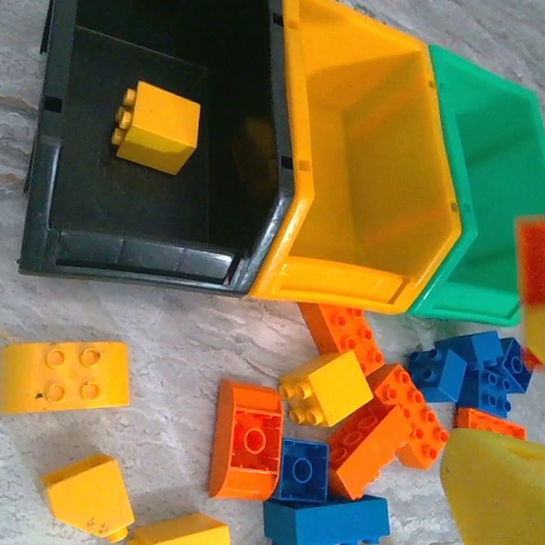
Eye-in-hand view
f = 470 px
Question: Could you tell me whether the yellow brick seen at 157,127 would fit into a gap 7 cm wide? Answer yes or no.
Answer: Yes

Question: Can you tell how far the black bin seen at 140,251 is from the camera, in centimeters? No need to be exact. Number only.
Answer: 23

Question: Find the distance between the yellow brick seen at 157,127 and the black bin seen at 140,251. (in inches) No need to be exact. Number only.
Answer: 3

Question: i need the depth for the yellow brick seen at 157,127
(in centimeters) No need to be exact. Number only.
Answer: 25

